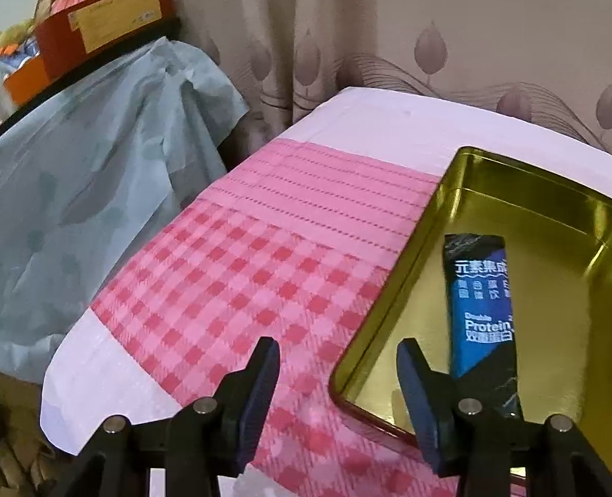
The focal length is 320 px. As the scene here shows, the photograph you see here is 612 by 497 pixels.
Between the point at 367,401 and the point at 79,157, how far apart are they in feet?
2.205

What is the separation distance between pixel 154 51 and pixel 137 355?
657 mm

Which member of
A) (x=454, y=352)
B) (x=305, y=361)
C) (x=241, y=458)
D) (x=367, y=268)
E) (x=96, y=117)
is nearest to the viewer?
(x=241, y=458)

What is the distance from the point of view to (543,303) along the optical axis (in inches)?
7.25

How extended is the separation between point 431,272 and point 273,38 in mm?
457

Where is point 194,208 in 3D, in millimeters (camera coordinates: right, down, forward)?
(-119, -42, 325)

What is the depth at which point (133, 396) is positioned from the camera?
190 mm

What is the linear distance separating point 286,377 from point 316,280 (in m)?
0.077

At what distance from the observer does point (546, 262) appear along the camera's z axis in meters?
0.206

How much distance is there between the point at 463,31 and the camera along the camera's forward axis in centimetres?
33.4

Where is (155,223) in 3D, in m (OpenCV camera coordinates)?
(-0.339, -0.058, 0.661)

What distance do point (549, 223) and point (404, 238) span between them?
144 millimetres

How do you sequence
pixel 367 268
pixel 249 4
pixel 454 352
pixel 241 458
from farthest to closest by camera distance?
pixel 249 4
pixel 367 268
pixel 454 352
pixel 241 458

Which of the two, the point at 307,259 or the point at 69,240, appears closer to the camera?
the point at 307,259

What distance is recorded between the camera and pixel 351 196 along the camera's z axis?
297 mm

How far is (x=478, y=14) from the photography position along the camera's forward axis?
0.301m

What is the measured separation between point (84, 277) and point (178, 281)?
0.526m

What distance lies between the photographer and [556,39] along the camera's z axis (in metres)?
0.251

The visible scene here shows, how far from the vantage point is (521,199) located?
24.2 cm

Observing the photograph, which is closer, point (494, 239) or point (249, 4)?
point (494, 239)

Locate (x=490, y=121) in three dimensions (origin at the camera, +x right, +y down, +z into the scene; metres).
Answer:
(0.252, -0.181, 0.365)

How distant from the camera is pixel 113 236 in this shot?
628mm

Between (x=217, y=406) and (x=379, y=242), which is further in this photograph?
(x=379, y=242)
